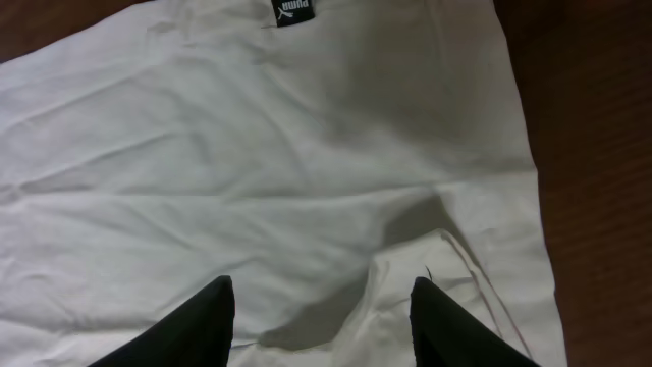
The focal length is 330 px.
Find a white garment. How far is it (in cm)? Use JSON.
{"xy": [236, 147], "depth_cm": 16.7}
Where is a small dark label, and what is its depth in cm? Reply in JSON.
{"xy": [288, 18], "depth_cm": 14.9}
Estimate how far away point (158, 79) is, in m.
0.171
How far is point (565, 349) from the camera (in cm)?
14.5
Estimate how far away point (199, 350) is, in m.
0.071
